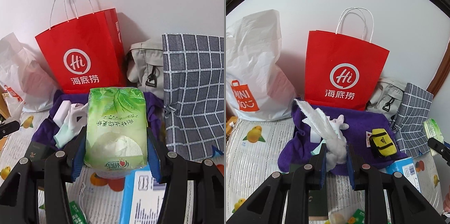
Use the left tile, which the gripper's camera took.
The breadth of the glossy green tissue pack at (117, 128) is about 50 mm.
Comparing the glossy green tissue pack at (117, 128) with the checked cushion at (205, 91), the nearer to the camera is the glossy green tissue pack.
A straight line from the glossy green tissue pack at (117, 128) to the checked cushion at (205, 91) would be 284 mm long.
